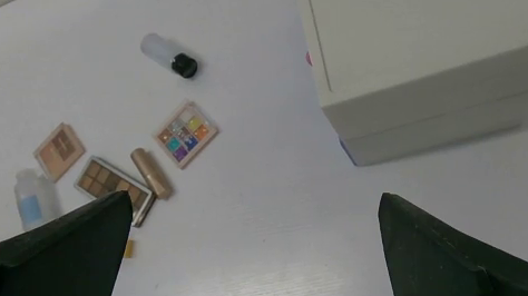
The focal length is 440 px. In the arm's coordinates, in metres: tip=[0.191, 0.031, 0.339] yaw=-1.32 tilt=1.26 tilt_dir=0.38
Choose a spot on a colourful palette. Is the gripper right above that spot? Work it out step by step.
Colourful palette: pixel (186, 134)
Going straight down, the gripper lands at: (390, 278)
Gap right in the image: about -0.244 m
Gap up in the image: about 0.189 m
Image right, in the arm's axes = (cos(yaw), sin(yaw)) = (cos(-1.32), sin(-1.32)) = (0.248, -0.969)
Image up, in the arm's axes = (-sin(yaw), cos(yaw)) = (0.969, 0.248)
Move = gap right * image right + gap up * image up = -0.244 * (0.248, -0.969) + 0.189 * (0.969, 0.248) = (0.123, 0.283) m
New position = tip + move = (0.191, 0.031) + (0.123, 0.283) = (0.314, 0.314) m
Distance to move = sqrt(0.123^2 + 0.283^2) = 0.309 m
Lined up (within 0.02 m)? 0.309 >= 0.02, so no
